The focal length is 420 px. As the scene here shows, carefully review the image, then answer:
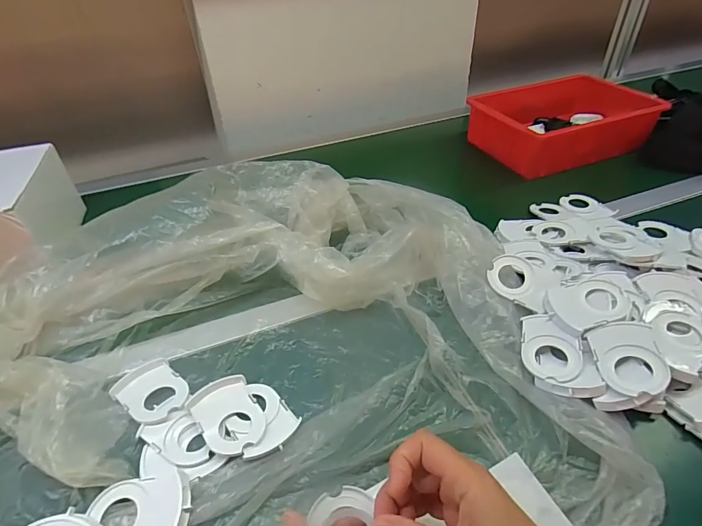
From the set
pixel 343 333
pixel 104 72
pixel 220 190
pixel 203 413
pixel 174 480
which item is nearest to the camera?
pixel 174 480

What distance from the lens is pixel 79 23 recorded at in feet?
4.386

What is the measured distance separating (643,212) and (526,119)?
304 mm

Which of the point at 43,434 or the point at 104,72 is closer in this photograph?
the point at 43,434

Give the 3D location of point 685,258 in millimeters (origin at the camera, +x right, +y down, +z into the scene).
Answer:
(380, -5, 479)

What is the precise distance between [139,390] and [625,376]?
0.462 meters

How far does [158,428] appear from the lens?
0.385 m

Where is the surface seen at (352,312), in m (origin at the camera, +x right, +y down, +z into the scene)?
(0.002, 0.058, 0.497)

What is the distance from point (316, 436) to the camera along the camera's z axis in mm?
376

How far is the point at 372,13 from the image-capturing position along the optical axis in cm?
118.7

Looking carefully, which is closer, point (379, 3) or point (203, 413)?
point (203, 413)

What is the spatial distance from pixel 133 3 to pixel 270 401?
152.0 cm

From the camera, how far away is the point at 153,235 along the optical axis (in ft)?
1.538

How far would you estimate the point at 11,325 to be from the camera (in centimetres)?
44.2

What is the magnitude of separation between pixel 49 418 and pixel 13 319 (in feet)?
0.441

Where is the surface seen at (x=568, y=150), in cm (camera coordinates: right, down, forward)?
(36.2, -18.7, 70.3)

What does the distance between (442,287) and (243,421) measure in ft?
0.853

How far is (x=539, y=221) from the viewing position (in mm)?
587

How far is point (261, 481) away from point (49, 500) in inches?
6.90

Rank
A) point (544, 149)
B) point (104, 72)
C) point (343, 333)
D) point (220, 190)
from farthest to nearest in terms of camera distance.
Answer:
point (104, 72)
point (544, 149)
point (220, 190)
point (343, 333)

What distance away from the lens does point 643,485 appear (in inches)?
12.73

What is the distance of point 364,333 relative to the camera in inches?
18.63
